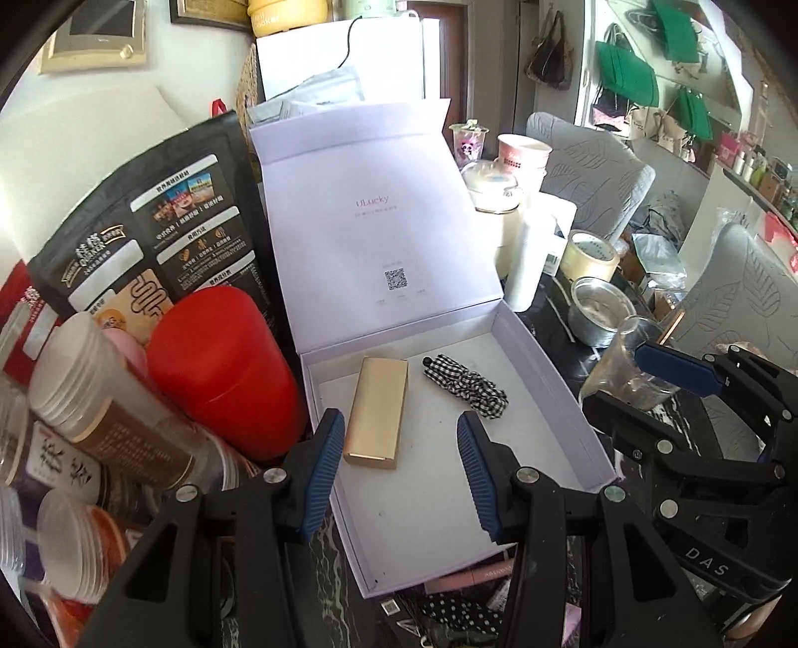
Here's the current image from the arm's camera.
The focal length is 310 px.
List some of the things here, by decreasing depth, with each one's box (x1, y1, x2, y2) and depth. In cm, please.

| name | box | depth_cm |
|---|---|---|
| tape roll | [560, 230, 620, 281] | 39.1 |
| metal bowl | [568, 277, 635, 348] | 37.1 |
| paper cup | [498, 134, 552, 181] | 36.6 |
| white bottle | [504, 197, 556, 312] | 30.5 |
| white gift box | [251, 100, 614, 597] | 29.8 |
| black white checkered scrunchie | [423, 354, 509, 419] | 27.5 |
| gold cardboard box | [343, 357, 408, 470] | 24.5 |
| red canister | [147, 286, 307, 460] | 17.3 |

